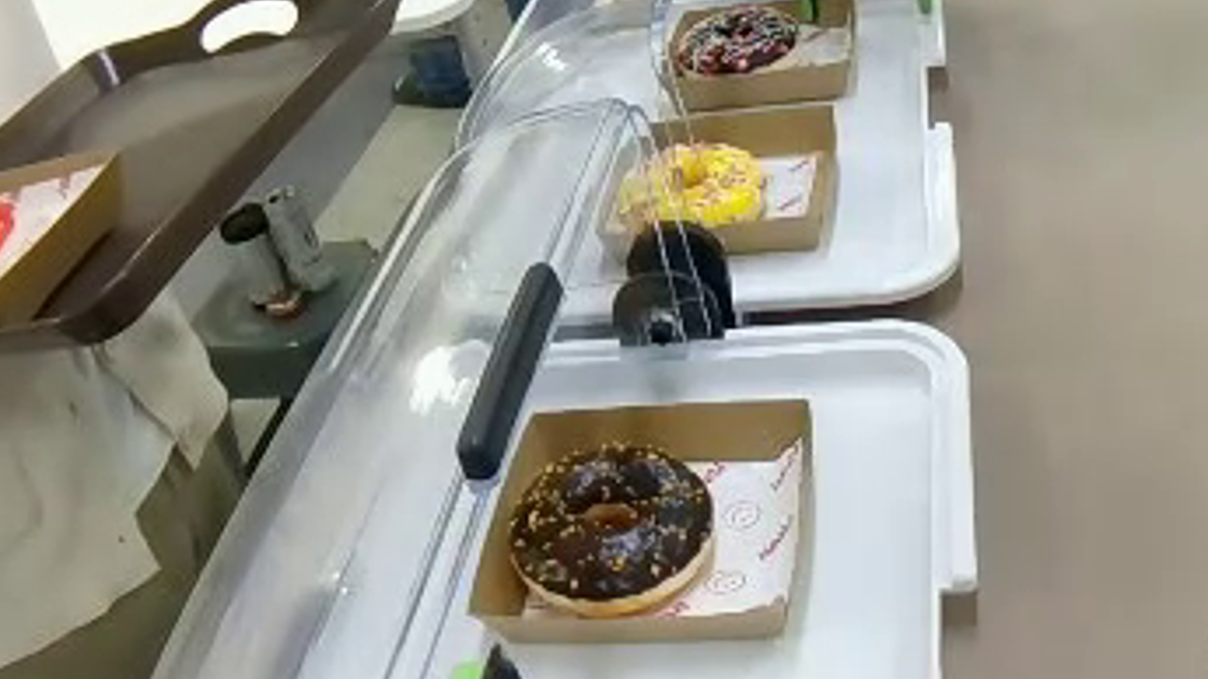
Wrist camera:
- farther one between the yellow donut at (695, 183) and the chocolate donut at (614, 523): the yellow donut
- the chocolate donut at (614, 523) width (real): 0.09 meters
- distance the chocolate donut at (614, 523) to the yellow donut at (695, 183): 0.28 meters
